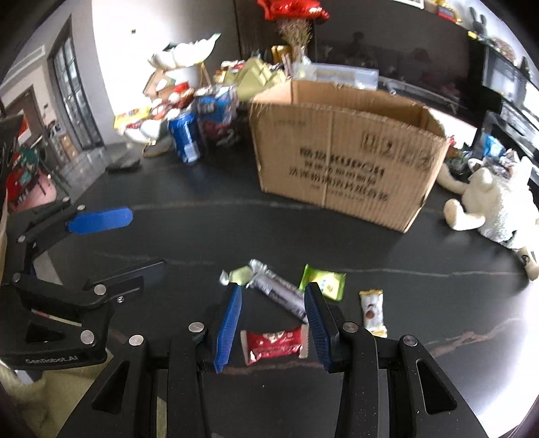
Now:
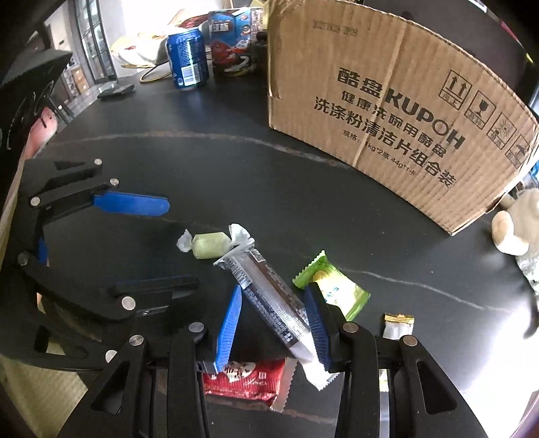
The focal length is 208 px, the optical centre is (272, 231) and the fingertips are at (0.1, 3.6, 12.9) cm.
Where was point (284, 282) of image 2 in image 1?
[291, 284]
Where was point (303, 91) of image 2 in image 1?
[280, 165]
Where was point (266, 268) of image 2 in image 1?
[277, 279]
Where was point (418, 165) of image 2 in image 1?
[362, 194]
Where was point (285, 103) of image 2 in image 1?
[270, 174]
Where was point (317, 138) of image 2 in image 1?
[296, 193]
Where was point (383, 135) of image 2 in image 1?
[335, 182]
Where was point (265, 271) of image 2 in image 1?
[277, 281]
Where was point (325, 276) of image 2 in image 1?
[316, 276]
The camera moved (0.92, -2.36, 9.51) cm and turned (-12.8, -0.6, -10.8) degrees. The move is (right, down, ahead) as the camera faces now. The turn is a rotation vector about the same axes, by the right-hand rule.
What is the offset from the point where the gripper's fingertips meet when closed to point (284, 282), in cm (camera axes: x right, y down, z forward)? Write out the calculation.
Match in image 1: (291, 284)
Lens distortion: small
With the camera's turn undone = (291, 284) rotated by (12.8, 0.6, 10.8) degrees = (287, 239)
Shift in y = 239 − 282 = -43 px
Pixels from centre = 239 − 231 = 8 px
Depth = (focal length × move down − pixels from centre × move ahead) ÷ shift = (208 × (-2.36) − 8 × 9.51) ÷ (-43) = (-490.88 − 76.08) ÷ (-43) = -566.96 ÷ (-43) = 13.2 cm
Right of the camera = (x − centre x) × depth ÷ focal length = (284 − 272) × 13.2 ÷ 208 = 0.8 cm
Down from the camera = (y − centre y) × depth ÷ focal length = (282 − 231) × 13.2 ÷ 208 = 3.2 cm
Offset = (right, down, depth) − fingertips = (0.8, 3.2, 13.2) − (0.1, 3.6, 12.9) = (0.7, -0.4, 0.3) cm
Between the fingers? yes
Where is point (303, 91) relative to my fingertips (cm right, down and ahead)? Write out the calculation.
Match in image 1: (280, 165)
Lens distortion: too large to triangulate
Estimated depth ≈ 14.5 cm
Right of the camera ≈ 2.6 cm
Down from the camera ≈ -11.8 cm
Offset = (right, down, depth) − fingertips = (2.6, -11.8, 14.5) − (0.1, 3.6, 12.9) = (2.5, -15.4, 1.6) cm
Between the fingers? no
